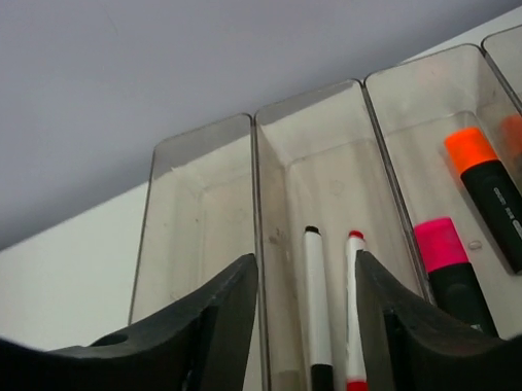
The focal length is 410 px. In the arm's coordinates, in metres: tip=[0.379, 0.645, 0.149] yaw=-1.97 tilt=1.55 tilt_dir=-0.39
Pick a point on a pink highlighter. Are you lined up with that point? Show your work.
Pink highlighter: pixel (447, 269)
Going straight down, the gripper lands at: (358, 355)
Offset right in the picture: about 0.056 m
Offset up in the picture: about 0.037 m
Picture right, in the arm's axes = (cos(yaw), sin(yaw)) = (cos(-1.97), sin(-1.97)) = (-0.389, -0.921)
Picture up, in the arm's axes = (-sin(yaw), cos(yaw)) = (0.921, -0.389)
Move = offset right * picture right + offset up * picture up = 0.056 * (-0.389, -0.921) + 0.037 * (0.921, -0.389) = (0.012, -0.066) m
New position = tip + move = (0.379, 0.645) + (0.012, -0.066) = (0.391, 0.579) m
Length of the move = sqrt(0.012^2 + (-0.066)^2) = 0.067 m
Lined up (within 0.02 m)? 0.067 >= 0.02, so no
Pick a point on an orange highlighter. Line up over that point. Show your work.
Orange highlighter: pixel (498, 201)
Going straight down, the gripper lands at: (358, 355)
Offset right in the picture: about 0.094 m
Offset up in the picture: about 0.075 m
Picture right, in the arm's axes = (cos(yaw), sin(yaw)) = (cos(-1.97), sin(-1.97)) = (-0.389, -0.921)
Picture up, in the arm's axes = (-sin(yaw), cos(yaw)) = (0.921, -0.389)
Move = offset right * picture right + offset up * picture up = 0.094 * (-0.389, -0.921) + 0.075 * (0.921, -0.389) = (0.033, -0.116) m
New position = tip + move = (0.379, 0.645) + (0.033, -0.116) = (0.412, 0.529) m
Length of the move = sqrt(0.033^2 + (-0.116)^2) = 0.121 m
Lined up before the move (within 0.02 m)? 0.121 >= 0.02, so no
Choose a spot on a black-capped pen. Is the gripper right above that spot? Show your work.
Black-capped pen: pixel (316, 310)
Going straight down, the gripper lands at: (358, 355)
Offset right in the picture: about -0.022 m
Offset up in the picture: about 0.027 m
Picture right, in the arm's axes = (cos(yaw), sin(yaw)) = (cos(-1.97), sin(-1.97)) = (-0.389, -0.921)
Picture up, in the arm's axes = (-sin(yaw), cos(yaw)) = (0.921, -0.389)
Move = offset right * picture right + offset up * picture up = -0.022 * (-0.389, -0.921) + 0.027 * (0.921, -0.389) = (0.033, 0.010) m
New position = tip + move = (0.379, 0.645) + (0.033, 0.010) = (0.412, 0.655) m
Length of the move = sqrt(0.033^2 + 0.010^2) = 0.034 m
Lined up (within 0.02 m)? 0.034 >= 0.02, so no
